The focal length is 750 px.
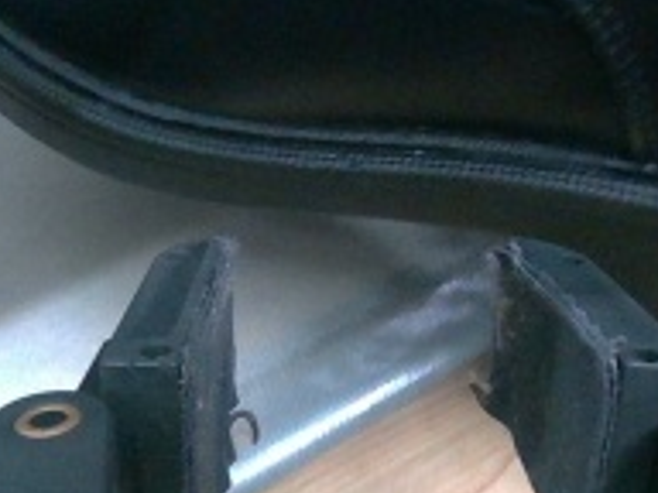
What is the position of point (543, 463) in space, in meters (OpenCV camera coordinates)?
(0.026, 0.026, 0.090)

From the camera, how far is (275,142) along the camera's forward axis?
0.411 ft

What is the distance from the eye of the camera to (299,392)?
7.15 inches

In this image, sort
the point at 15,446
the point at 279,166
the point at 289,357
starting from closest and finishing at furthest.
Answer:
the point at 15,446, the point at 279,166, the point at 289,357

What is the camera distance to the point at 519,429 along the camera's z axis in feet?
0.317

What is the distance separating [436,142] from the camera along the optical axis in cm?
12.0

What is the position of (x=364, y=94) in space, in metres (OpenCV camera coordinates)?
(0.006, -0.024, 0.120)

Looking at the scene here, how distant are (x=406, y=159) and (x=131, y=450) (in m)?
0.065

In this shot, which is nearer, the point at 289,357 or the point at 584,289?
the point at 584,289

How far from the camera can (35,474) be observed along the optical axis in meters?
0.062

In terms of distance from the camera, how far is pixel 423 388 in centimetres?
18.1

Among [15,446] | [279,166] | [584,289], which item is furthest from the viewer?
[279,166]

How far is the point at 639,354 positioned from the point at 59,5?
112 millimetres

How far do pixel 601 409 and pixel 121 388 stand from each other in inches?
1.89

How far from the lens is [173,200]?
0.230m

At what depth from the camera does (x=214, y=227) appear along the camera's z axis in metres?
0.222

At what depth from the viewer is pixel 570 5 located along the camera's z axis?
0.102 m

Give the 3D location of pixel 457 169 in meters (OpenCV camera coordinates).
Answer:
(0.020, -0.012, 0.117)

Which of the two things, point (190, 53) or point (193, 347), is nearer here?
point (193, 347)

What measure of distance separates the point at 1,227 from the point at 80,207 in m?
0.025

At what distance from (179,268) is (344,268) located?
0.115 m

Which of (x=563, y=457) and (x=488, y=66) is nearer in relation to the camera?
(x=563, y=457)
